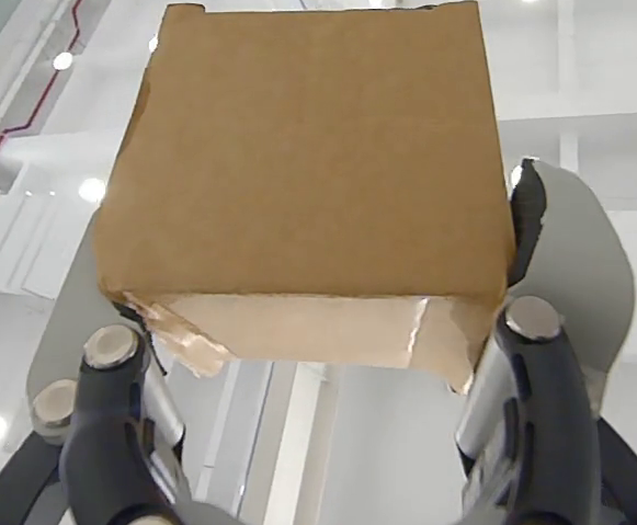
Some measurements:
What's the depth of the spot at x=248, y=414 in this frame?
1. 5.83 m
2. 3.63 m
2
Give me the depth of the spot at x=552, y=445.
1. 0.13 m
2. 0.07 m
2
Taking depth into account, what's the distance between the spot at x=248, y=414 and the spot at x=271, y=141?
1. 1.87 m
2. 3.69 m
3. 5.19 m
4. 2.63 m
2
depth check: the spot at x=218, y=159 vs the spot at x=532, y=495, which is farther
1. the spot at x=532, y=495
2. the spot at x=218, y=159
2
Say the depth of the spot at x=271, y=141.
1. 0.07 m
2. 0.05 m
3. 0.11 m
3
